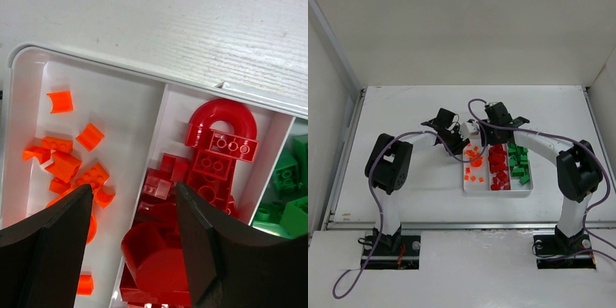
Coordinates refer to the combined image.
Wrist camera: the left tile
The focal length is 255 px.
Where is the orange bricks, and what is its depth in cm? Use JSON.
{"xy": [67, 168], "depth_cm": 20.2}
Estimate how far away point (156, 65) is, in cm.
19.2
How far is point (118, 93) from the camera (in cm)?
19.6
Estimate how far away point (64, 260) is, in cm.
9.5
